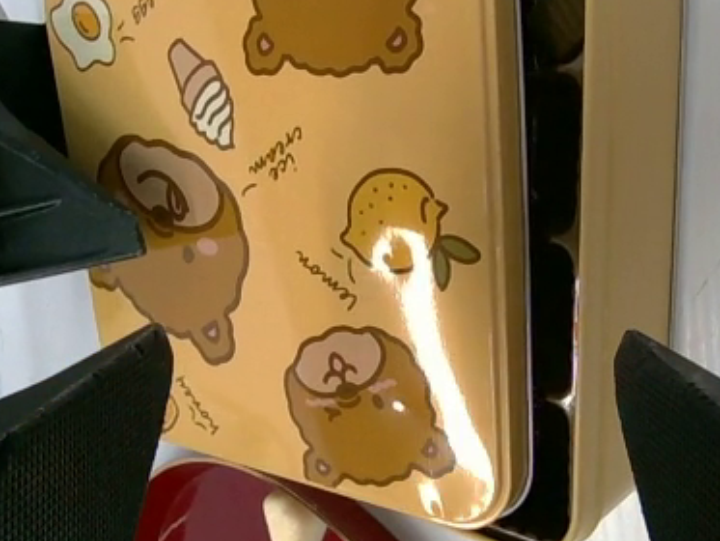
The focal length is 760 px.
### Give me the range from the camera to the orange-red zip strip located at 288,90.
orange-red zip strip not visible

